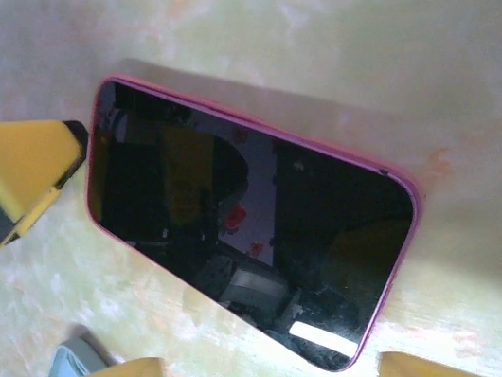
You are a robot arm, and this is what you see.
Find the left/right offset of the dark phone relative to the tips of the gripper. [centimetres]

left 0.8 cm

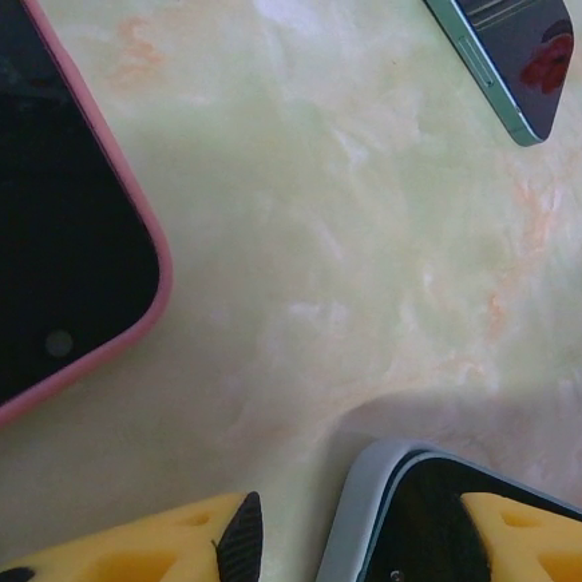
Find the left/right offset of the pink phone at (16, 241) relative to the tips of the gripper. [centimetres]

left 4.6 cm

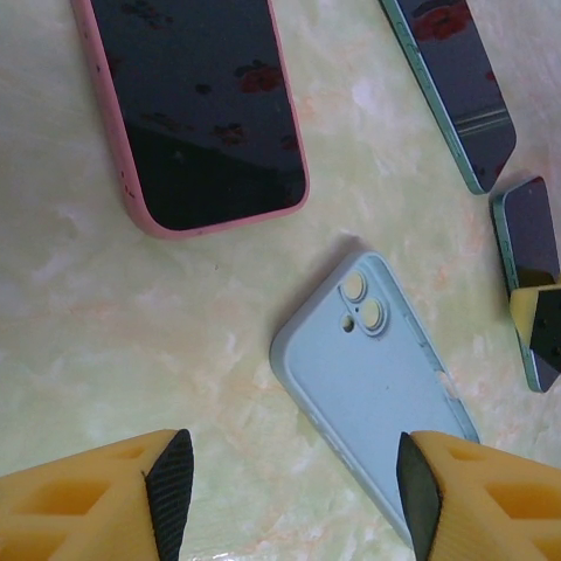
Find the left/right offset of the light-blue phone case at (379, 374) relative to the tips of the gripper. [centimetres]

right 3.9 cm

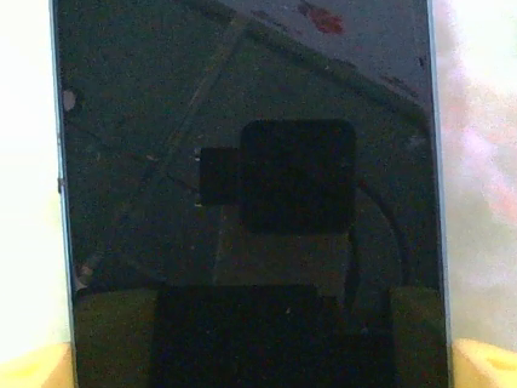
Find the left/right offset of the dark-screened phone at (246, 170) relative to the tips of the gripper. [centimetres]

left 0.3 cm

